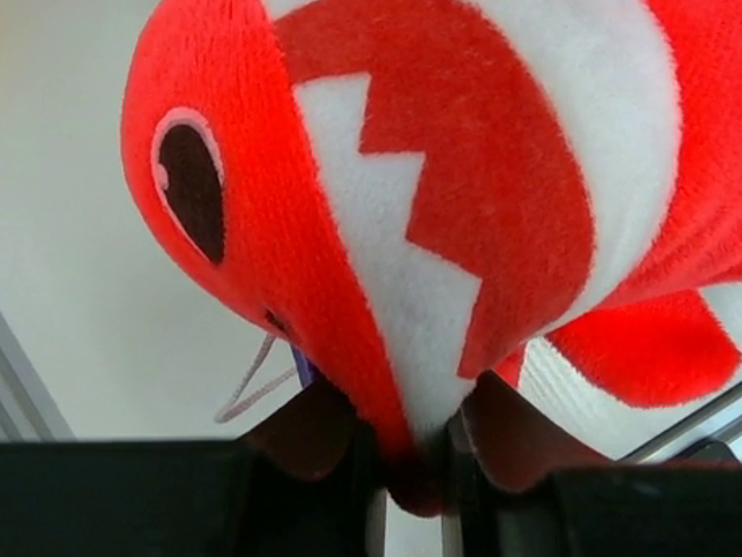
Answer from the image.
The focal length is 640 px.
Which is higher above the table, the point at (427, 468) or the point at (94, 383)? point at (427, 468)
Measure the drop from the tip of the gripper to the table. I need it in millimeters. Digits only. 228
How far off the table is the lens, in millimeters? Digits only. 378
